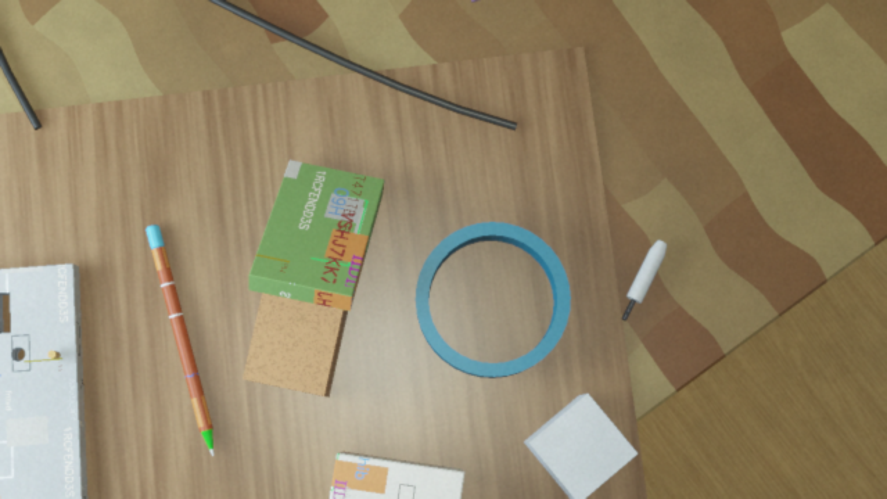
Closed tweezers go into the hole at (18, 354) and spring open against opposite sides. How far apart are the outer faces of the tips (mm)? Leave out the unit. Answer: 9
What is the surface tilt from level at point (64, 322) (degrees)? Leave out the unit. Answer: 0
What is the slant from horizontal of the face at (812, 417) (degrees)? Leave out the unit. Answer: 0
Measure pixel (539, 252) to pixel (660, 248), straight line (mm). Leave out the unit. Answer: 76
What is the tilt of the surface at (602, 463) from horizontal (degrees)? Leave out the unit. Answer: 0
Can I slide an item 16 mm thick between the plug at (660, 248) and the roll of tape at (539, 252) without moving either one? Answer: yes
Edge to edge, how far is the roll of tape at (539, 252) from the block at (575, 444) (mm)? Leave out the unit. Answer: 31
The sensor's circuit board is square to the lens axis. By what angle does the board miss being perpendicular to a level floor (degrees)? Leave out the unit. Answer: 82
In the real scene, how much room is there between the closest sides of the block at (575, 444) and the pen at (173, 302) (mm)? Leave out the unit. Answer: 185
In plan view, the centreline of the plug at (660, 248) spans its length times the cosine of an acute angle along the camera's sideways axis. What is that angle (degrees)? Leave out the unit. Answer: 63
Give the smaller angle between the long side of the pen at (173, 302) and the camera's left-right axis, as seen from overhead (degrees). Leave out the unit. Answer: 74
